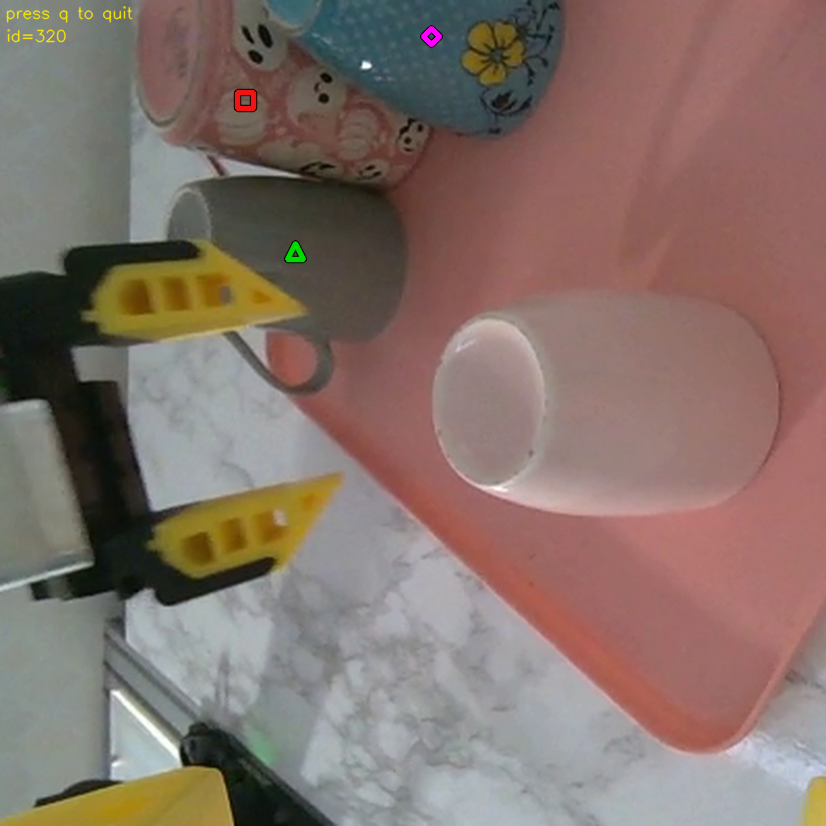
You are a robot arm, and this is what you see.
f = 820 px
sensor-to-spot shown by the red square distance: 344 mm.
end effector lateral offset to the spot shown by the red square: Left 117 mm.
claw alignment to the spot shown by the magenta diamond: Left 34 mm, up 103 mm.
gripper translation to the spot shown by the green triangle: Left 108 mm, up 17 mm, forward 332 mm.
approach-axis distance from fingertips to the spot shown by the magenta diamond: 286 mm.
